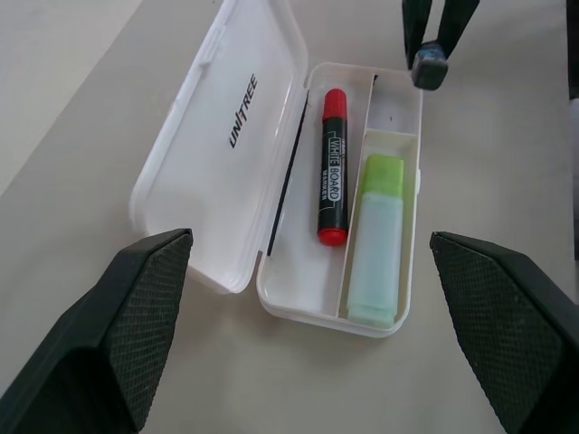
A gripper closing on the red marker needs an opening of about 15 millimeters.
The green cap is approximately 24 millimeters in width.
